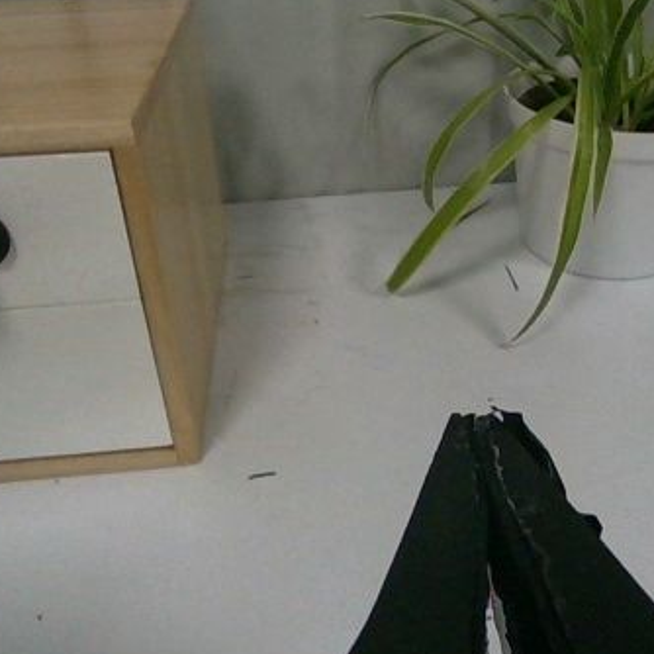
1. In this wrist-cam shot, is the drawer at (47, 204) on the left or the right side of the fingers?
Left.
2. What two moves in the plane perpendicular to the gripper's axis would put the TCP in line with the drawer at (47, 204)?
Left: 15.8 centimeters; down: 8.7 centimeters.
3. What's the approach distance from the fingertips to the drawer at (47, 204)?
23.9 centimeters.
